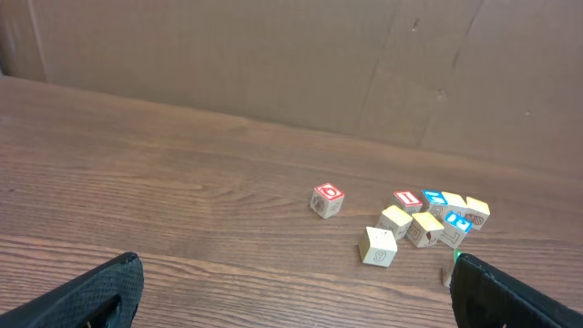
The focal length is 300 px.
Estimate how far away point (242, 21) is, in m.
0.519
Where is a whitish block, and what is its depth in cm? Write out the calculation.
Location: (377, 245)
Opposite edges: (360, 244), (396, 250)
Apparent size = √((396 - 360)² + (250 - 244)²) = 36 px
Actual size ≈ 3.9 cm
Distance = focal length · actual size / apparent size = 300 · 3.9 / 36 = 32.5 cm
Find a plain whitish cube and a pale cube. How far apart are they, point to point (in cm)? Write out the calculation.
Plain whitish cube: at (425, 229), depth ≈ 35.4 cm
Pale cube: at (456, 224), depth ≈ 37.3 cm
Difference in the image plane ≈ 4.8 cm
Depth difference = 37.3 - 35.4 = 1.9 cm
Straight-line distance = √(difference in the image plane² + depth difference²) = √(4.8² + 1.9²) = 5.2 cm
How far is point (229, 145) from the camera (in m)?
0.502
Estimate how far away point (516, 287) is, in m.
0.068
